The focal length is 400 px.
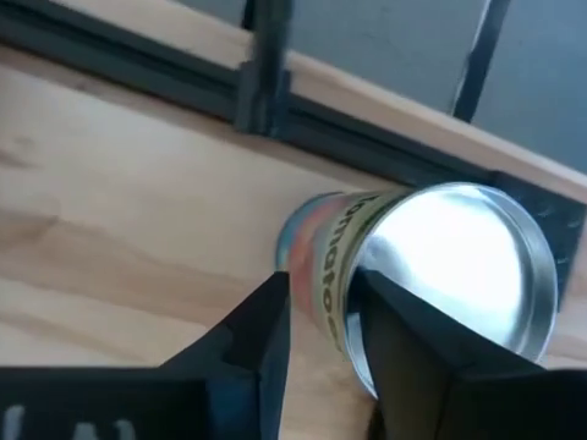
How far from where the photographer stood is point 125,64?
16.5 centimetres

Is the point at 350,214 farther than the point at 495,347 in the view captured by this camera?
Yes

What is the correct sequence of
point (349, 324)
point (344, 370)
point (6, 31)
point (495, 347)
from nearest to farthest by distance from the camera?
point (495, 347) → point (349, 324) → point (6, 31) → point (344, 370)

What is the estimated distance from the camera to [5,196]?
16.7cm

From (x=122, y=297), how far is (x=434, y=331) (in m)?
0.15

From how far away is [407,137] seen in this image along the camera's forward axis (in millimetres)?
204

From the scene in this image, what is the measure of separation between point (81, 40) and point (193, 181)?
2.90 inches

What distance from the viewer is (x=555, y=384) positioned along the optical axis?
0.04m

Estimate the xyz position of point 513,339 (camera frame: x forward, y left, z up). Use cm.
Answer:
(12.3, -6.8, -3.7)

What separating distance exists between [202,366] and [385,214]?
6.1 cm

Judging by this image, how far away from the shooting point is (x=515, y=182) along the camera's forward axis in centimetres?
21.2

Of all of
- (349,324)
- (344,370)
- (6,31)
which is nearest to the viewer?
(349,324)

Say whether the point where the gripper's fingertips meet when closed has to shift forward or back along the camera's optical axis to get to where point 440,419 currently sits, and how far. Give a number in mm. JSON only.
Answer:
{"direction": "back", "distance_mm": 45}

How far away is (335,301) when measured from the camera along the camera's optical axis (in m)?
0.10

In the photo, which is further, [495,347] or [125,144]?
[125,144]

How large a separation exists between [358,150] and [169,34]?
10.2cm

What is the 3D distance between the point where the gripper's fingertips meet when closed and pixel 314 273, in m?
0.01

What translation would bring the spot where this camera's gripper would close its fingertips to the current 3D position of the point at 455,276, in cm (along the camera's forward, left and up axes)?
(0.6, -3.7, 0.3)

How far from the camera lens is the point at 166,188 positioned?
0.18 metres

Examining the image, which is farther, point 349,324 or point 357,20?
point 357,20

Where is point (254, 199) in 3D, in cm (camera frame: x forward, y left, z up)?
(19.4, 1.9, 1.0)

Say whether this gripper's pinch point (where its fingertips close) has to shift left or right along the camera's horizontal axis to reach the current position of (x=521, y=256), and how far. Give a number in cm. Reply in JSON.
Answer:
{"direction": "right", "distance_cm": 6.2}

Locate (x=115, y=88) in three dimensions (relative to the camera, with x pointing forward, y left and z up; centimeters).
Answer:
(17.5, 7.9, 5.8)

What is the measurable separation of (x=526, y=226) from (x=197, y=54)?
0.482ft

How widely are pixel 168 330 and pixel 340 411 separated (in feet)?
0.33

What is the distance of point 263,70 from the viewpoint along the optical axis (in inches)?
6.32

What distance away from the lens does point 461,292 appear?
0.12 meters
